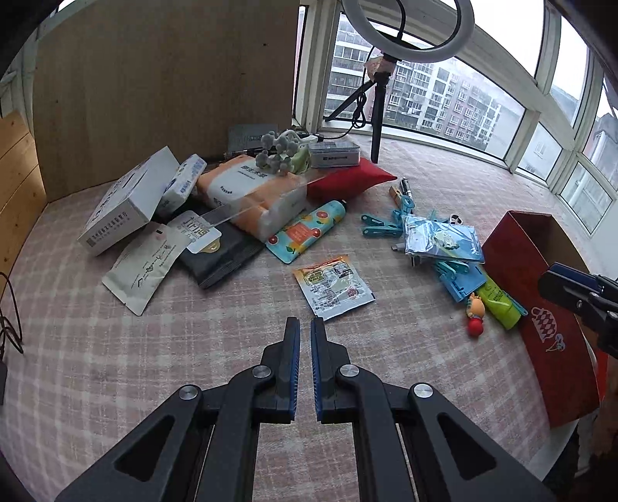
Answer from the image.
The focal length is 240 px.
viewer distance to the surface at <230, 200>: 23.2 cm
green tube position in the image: <500, 301>
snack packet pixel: <331, 285>
